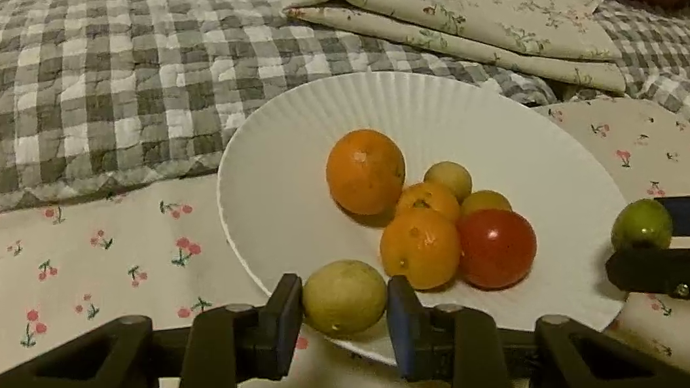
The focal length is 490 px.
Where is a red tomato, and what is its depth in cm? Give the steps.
Location: (499, 241)
Opposite edges: (496, 210), (499, 289)
Apparent size = √((499 − 496)² + (289 − 210)²) = 79 px
Physical size ≈ 3.6 cm
Distance from the camera = focal length × physical size / apparent size = 490 × 3.6 / 79 = 22.3 cm
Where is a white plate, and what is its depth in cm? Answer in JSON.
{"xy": [280, 217], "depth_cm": 22.2}
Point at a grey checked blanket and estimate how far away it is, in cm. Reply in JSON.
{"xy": [69, 69], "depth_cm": 25.5}
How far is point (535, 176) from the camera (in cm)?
27.4
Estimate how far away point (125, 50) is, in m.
0.276
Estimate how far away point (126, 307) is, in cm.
20.0
